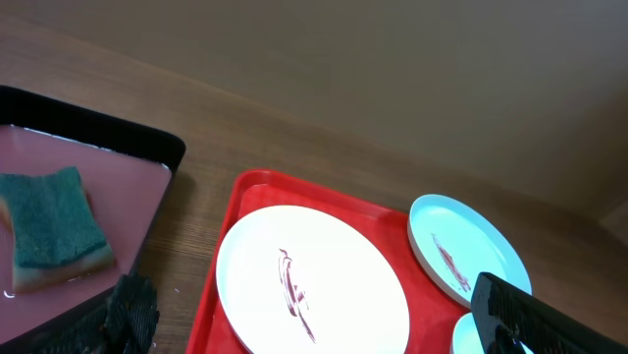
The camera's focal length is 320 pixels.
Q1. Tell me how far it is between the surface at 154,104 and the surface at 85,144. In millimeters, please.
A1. It's about 137 mm.

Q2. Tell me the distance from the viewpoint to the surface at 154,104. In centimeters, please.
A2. Around 44.6 cm.

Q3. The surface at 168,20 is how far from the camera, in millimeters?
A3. The depth is 504 mm.

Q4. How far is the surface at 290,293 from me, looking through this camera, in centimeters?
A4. The surface at 290,293 sits about 28.9 cm away.

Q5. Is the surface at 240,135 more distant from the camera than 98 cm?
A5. No.

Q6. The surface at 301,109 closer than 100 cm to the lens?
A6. Yes.

